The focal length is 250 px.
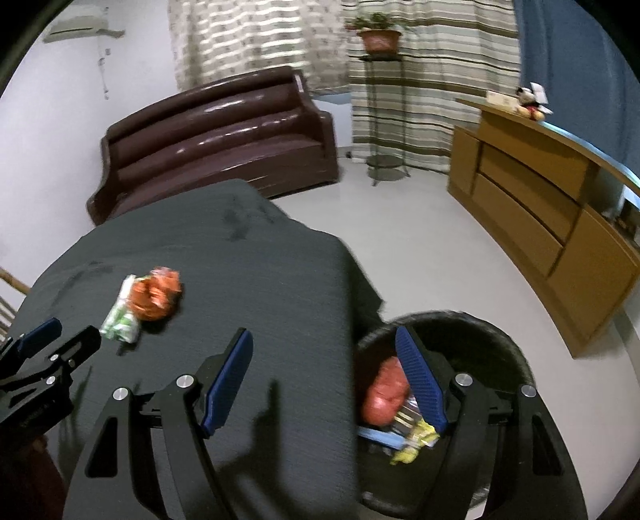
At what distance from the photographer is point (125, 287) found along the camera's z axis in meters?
0.187

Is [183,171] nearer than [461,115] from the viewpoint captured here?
No

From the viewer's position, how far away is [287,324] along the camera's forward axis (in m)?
0.171

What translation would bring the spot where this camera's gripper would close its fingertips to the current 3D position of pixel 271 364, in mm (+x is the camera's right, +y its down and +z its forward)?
(-36, 25, 19)

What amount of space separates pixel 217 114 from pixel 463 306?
2065 mm

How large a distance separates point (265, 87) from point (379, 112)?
944 mm

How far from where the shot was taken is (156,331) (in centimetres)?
17.5

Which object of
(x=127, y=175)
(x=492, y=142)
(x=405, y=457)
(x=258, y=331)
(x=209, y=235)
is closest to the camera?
(x=258, y=331)

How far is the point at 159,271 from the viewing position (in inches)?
7.52

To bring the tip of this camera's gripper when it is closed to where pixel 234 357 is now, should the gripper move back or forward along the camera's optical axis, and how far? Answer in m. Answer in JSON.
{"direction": "back", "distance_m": 0.040}

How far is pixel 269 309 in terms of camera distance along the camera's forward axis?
0.182 metres

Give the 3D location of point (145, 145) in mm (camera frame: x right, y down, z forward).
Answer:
(-1454, -1001, 1403)

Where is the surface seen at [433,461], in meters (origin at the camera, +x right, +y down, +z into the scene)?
(0.130, 0.227, 0.203)

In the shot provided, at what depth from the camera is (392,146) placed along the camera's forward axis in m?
1.707

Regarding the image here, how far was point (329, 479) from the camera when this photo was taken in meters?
0.093

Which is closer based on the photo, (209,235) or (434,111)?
(209,235)

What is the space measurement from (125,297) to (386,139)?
77.49 inches

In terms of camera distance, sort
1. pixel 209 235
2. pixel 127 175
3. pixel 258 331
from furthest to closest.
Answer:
pixel 127 175, pixel 209 235, pixel 258 331

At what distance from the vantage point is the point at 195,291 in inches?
8.11

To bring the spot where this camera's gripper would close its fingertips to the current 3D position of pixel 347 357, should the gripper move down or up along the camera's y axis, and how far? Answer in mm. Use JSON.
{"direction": "down", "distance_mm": 20}

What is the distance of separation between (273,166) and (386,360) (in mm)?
1475

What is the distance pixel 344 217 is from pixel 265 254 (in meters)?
1.176

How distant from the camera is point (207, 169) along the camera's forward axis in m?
1.403

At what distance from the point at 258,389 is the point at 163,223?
36.9 centimetres

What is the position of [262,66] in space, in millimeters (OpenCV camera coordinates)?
(-516, -1681, 1470)

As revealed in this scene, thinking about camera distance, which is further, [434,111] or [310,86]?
[310,86]

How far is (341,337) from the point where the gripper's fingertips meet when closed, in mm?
33
